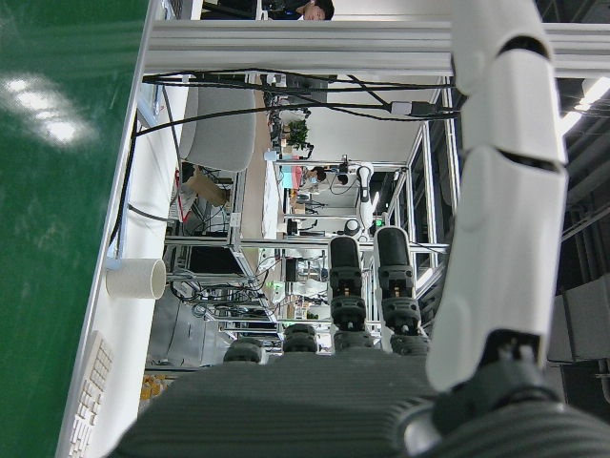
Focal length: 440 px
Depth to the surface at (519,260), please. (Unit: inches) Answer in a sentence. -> The range from the camera to the surface at (519,260) is 2.9 in.
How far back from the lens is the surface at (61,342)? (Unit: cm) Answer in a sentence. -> The surface at (61,342) appears at a camera distance of 25.5 cm.
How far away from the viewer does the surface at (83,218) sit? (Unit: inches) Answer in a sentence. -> From the lens, the surface at (83,218) is about 10.8 in away.
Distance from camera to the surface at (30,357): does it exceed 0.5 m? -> No
